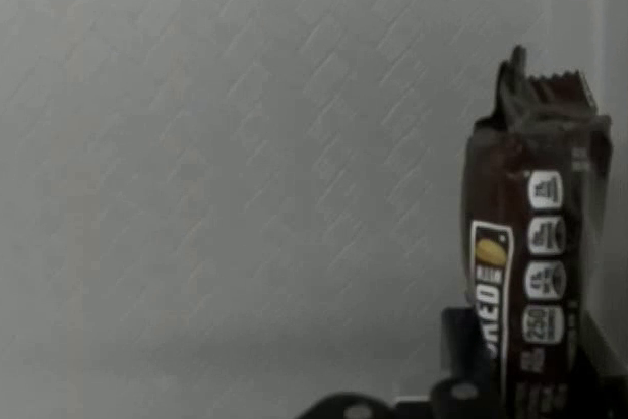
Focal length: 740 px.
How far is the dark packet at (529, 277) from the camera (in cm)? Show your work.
Physical size ≈ 2.1 cm
Opposite edges: (466, 270), (583, 283)
Size in the image = √((583 - 466)² + (283 - 270)²) = 118 px
Depth = focal length × physical size / size in the image = 740 × 2.1 / 118 = 13.2 cm
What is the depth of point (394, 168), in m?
0.235
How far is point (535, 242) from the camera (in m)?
0.133
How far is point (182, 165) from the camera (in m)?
0.231
